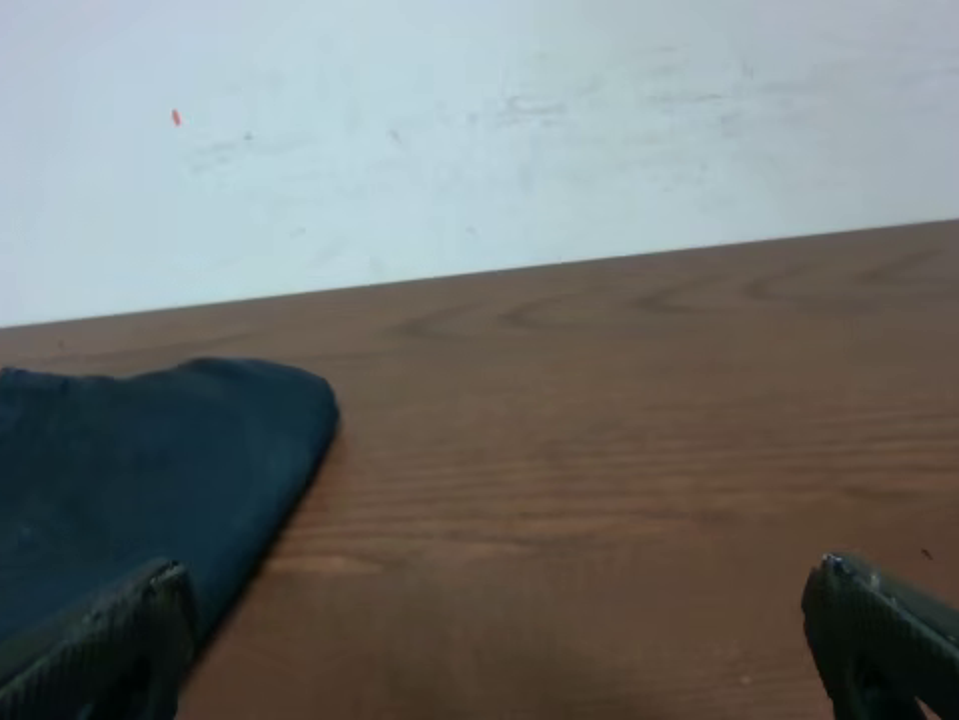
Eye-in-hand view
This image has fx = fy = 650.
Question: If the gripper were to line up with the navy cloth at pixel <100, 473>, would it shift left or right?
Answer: To center on the navy cloth at pixel <100, 473>, the arm must translate left.

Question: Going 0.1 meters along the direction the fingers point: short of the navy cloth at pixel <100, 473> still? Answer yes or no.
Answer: Yes

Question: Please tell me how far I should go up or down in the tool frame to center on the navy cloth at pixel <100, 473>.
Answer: For the arm to point straight at the navy cloth at pixel <100, 473>, its up/down shift in the gripper frame is 0.133 meters down.

